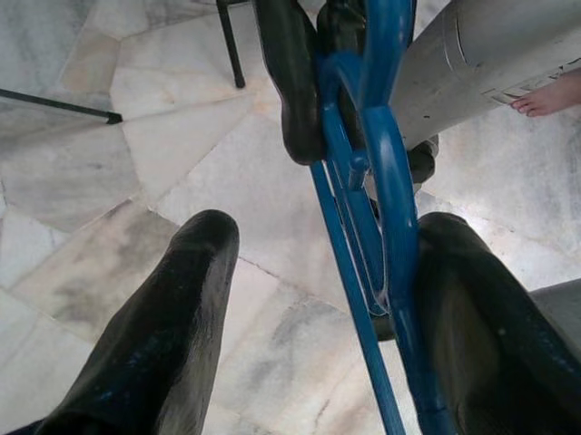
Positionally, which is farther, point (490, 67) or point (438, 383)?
point (490, 67)

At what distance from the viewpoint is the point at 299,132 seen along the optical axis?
0.426 ft

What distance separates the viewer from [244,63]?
877 mm

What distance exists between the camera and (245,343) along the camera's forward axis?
0.743 m

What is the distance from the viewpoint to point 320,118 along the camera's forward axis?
0.414 feet

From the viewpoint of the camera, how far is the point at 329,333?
2.459ft

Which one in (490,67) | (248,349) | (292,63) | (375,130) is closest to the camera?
(375,130)

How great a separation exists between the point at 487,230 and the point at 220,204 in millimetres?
572

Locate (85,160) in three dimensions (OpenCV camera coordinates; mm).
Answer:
(-476, -137, 834)

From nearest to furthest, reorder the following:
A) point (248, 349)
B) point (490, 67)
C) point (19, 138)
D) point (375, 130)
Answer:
point (375, 130), point (490, 67), point (248, 349), point (19, 138)

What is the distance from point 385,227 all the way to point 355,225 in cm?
3.8

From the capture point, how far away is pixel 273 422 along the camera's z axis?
2.337 ft

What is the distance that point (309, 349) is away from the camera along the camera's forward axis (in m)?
0.743

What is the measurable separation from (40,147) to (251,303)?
0.614 m

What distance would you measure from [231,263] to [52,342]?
33.51 inches

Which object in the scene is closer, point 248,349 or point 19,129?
point 248,349

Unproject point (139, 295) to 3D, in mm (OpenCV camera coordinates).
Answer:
(-27, 13, 64)

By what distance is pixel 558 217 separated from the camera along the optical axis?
30.37 inches

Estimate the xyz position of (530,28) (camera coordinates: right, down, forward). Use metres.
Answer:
(0.142, -0.115, 0.218)

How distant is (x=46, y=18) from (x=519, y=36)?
1.096 metres

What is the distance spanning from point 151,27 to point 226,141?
1.204 ft

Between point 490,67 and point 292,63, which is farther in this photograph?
point 490,67

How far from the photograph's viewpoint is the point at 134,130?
0.847 metres
